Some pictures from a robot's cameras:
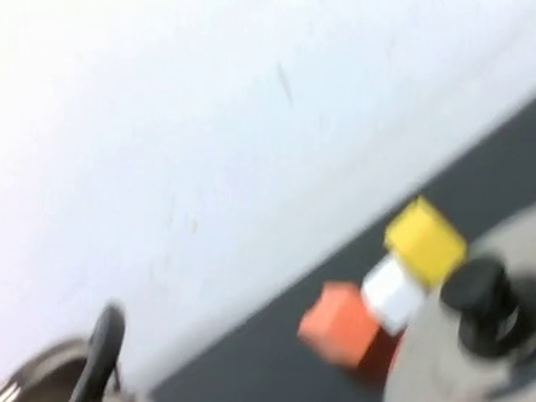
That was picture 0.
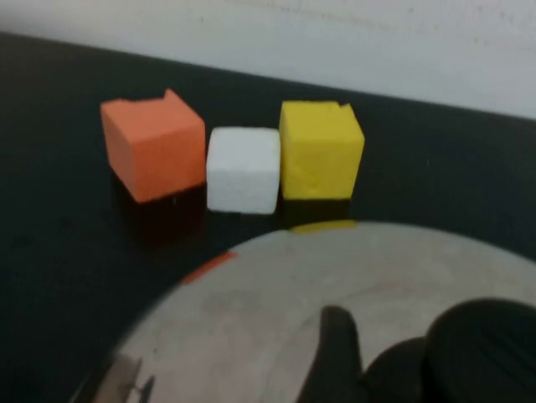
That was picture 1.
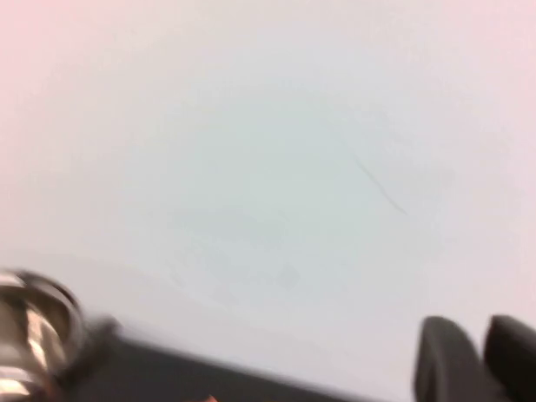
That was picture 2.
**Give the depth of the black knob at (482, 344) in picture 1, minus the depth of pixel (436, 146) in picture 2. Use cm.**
-42.2cm

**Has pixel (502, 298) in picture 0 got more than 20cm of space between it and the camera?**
yes

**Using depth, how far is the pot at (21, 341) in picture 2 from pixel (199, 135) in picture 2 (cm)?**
29.1cm

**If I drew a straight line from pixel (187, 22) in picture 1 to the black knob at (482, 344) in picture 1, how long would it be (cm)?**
32.0cm

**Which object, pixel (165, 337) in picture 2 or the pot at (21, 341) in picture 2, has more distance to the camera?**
pixel (165, 337) in picture 2

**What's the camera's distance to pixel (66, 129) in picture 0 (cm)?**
68.7cm

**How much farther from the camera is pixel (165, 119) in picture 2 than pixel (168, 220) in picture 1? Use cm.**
36.3cm

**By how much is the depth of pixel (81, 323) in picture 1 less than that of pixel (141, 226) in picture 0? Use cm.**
55.5cm

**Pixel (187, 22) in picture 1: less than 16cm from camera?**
no

